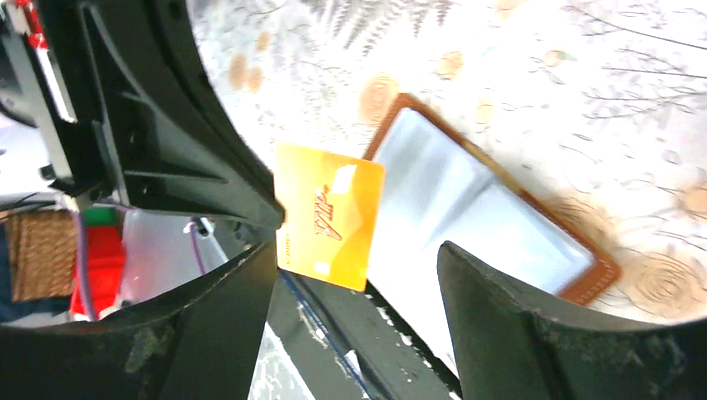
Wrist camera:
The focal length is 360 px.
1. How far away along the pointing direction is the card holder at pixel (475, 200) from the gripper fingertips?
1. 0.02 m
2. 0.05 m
2
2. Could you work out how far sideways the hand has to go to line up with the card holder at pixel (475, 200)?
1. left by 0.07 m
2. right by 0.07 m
2
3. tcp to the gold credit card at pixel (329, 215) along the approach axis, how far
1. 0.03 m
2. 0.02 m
1
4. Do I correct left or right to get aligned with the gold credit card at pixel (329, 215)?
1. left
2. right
1
